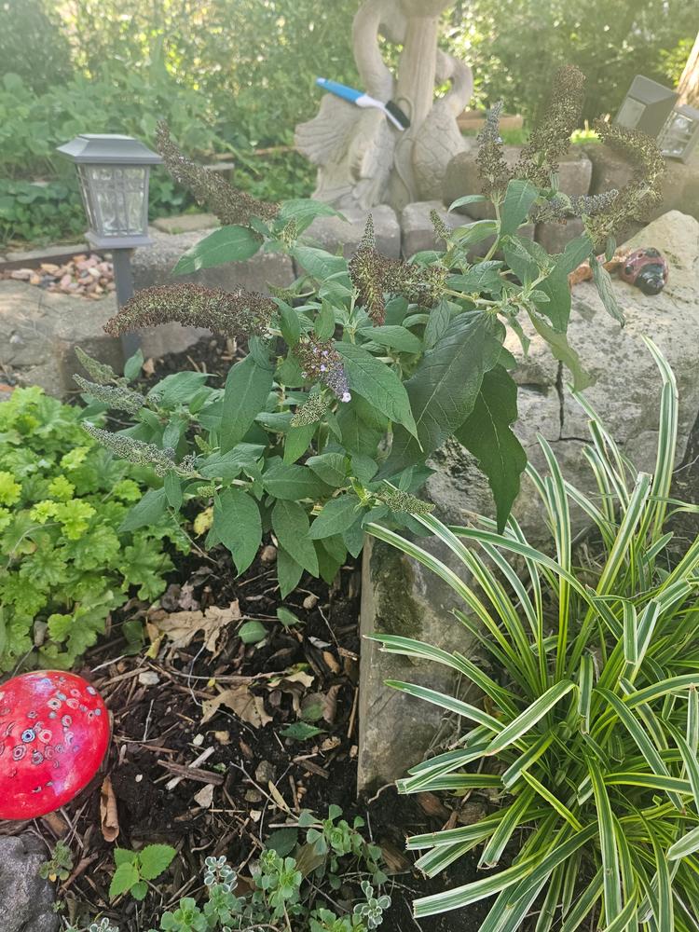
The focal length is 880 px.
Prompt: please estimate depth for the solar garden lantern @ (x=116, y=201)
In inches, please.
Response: 49.5

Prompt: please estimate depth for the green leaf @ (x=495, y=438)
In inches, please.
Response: 28.5

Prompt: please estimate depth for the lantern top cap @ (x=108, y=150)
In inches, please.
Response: 47.9

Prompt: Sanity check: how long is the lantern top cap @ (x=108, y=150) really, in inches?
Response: 5.6

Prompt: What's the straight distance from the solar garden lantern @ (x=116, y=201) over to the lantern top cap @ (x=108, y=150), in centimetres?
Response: 7.2

